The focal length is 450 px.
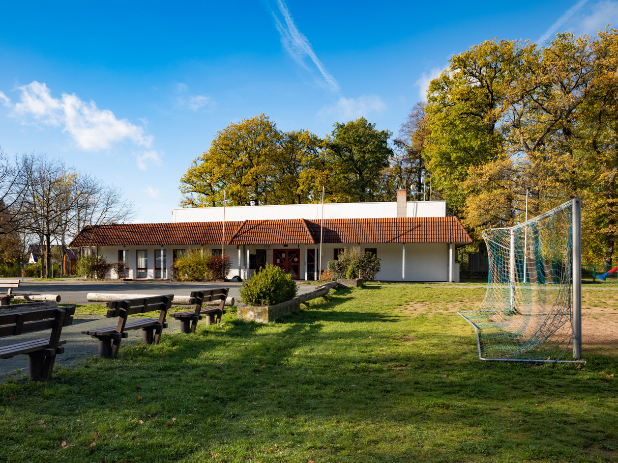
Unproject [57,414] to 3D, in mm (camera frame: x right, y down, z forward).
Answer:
(-2378, 1732, 4067)

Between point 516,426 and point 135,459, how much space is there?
10.7 ft

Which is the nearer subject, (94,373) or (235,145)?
(94,373)

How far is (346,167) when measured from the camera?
141ft

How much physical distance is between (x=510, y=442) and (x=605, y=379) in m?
2.84

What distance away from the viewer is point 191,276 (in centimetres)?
2814

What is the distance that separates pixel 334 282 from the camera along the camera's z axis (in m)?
20.3

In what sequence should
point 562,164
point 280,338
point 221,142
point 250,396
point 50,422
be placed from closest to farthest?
point 50,422
point 250,396
point 280,338
point 562,164
point 221,142

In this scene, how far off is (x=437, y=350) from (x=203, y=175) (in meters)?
36.9

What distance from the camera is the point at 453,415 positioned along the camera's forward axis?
4.39 m

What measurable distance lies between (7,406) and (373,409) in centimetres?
360

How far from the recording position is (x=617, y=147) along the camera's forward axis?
32.0 m

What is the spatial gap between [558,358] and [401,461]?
14.7 feet

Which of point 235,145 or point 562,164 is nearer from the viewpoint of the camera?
point 562,164

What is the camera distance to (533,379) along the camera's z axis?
5724 millimetres

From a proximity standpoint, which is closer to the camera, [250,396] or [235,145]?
[250,396]

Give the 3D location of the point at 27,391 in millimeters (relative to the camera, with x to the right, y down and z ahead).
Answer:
(-3031, 1719, 4613)

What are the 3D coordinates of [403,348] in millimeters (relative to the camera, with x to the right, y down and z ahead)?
(1559, 1938, 7491)

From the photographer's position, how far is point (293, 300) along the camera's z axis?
38.0 feet

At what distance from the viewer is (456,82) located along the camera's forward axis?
33778mm

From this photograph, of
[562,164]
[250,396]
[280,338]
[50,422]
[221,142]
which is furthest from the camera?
[221,142]

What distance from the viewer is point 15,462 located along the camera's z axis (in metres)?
3.09

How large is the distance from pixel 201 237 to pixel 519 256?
2052 centimetres
